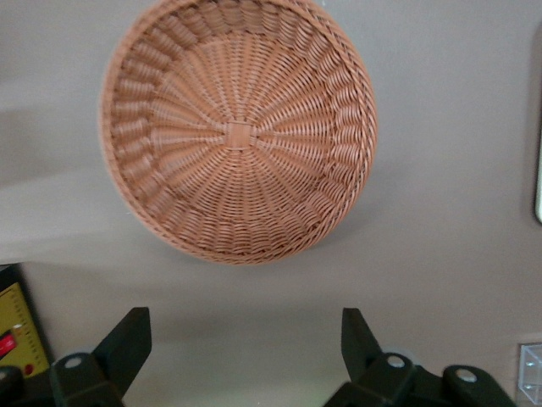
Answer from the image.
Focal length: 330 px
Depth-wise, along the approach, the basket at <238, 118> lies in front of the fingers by 23.7 cm.
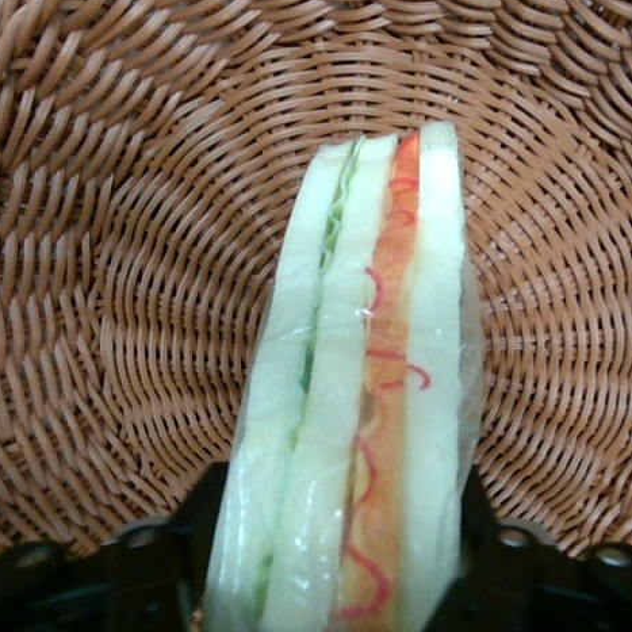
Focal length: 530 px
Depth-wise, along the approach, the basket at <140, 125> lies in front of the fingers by 4.0 cm.
